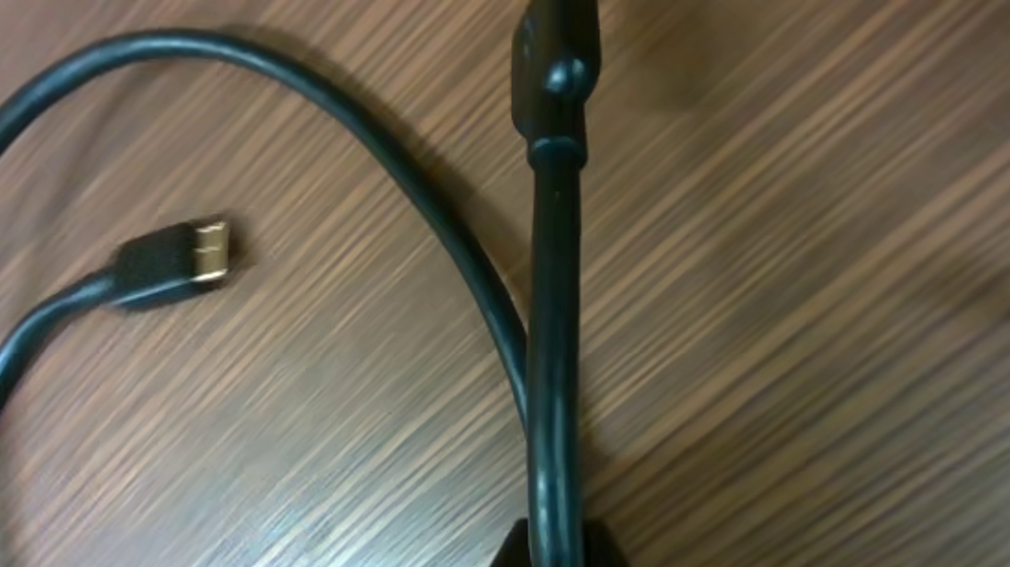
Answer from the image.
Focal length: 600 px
The connector length?
0.027 meters
Tell me how wide the connector is.
0.016 meters
So how far away from us is the connector in this picture?
a: 0.124 meters
b: 0.575 meters
c: 0.057 meters
d: 0.267 meters
a
